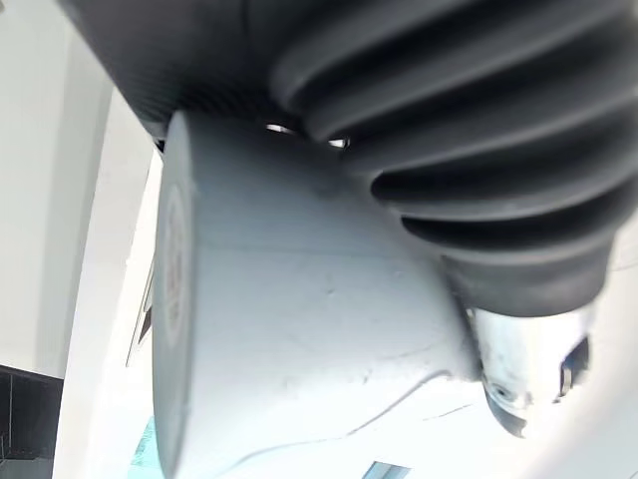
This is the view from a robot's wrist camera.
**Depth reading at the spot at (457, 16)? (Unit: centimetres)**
approximately 4.3 cm

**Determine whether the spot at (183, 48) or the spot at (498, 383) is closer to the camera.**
the spot at (183, 48)

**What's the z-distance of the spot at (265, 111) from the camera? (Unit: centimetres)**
approximately 7.0 cm

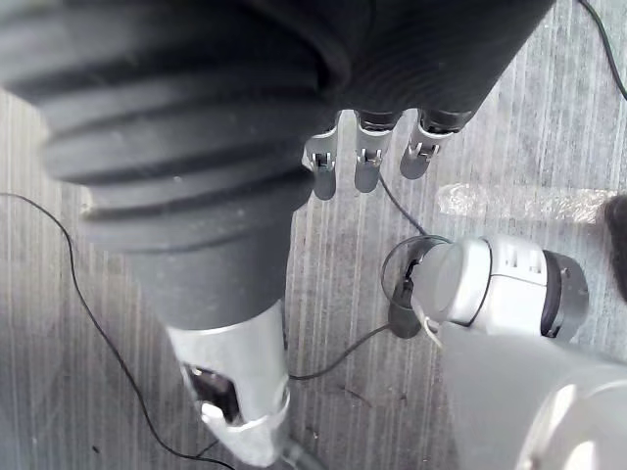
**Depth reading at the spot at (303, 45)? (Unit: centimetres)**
approximately 5.2 cm

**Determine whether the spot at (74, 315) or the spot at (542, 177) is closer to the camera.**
the spot at (542, 177)

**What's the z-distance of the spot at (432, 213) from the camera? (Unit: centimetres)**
approximately 60.2 cm

